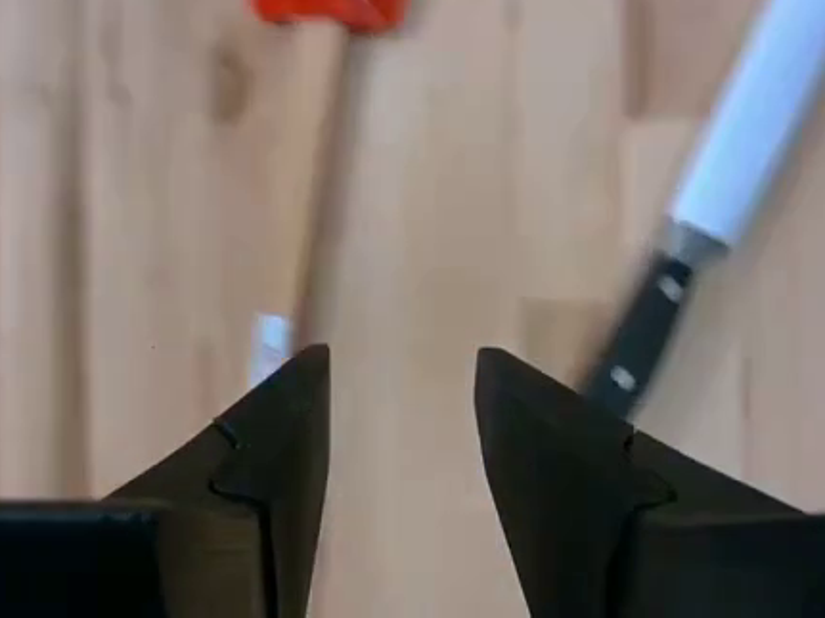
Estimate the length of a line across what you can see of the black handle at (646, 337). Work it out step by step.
Actual size: about 1.8 cm
Edge pixels: (619, 322), (664, 347)
Apparent size = sqrt((664 - 619)^2 + (347 - 322)^2) = 51 px
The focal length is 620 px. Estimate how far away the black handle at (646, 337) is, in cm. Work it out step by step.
Distance = focal length * actual size / apparent size = 620 * 1.8 / 51 = 21.9 cm
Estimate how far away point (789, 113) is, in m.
0.220
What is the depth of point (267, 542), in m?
0.060
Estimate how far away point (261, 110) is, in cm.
25.8
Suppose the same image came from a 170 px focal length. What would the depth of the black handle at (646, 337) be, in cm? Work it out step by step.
Distance = focal length * actual size / apparent size = 170 * 1.8 / 51 = 6.0 cm
